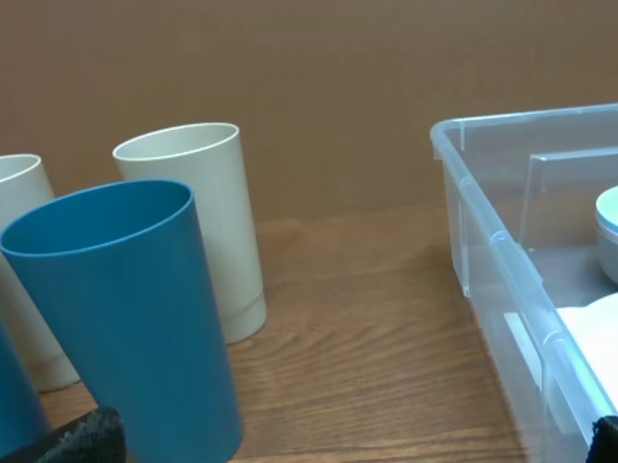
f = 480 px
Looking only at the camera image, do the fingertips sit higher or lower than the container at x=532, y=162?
lower

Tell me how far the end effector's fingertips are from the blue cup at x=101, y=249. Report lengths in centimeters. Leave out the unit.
15.6

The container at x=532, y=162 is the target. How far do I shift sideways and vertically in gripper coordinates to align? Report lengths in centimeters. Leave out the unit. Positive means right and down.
[15.7, 3.6]

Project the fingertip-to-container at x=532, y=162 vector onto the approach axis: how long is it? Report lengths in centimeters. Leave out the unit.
36.2

